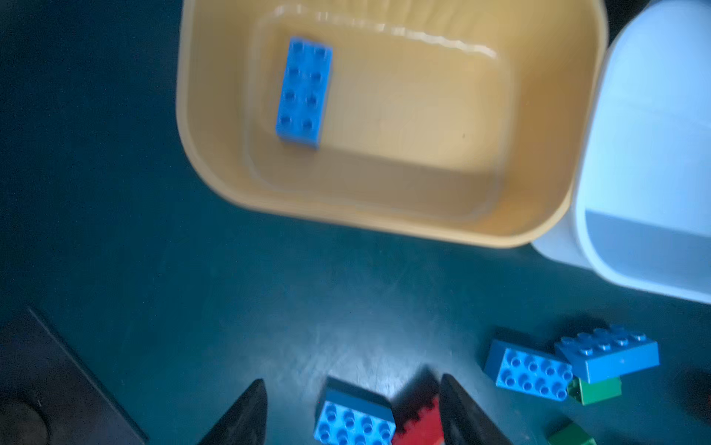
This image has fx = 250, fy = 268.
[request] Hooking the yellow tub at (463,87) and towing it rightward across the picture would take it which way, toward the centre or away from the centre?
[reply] Away from the centre
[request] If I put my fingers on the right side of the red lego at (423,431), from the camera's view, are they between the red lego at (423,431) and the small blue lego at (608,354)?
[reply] Yes
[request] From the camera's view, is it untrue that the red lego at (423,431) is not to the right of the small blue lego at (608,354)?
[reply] No
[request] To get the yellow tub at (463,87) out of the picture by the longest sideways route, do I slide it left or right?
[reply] Left
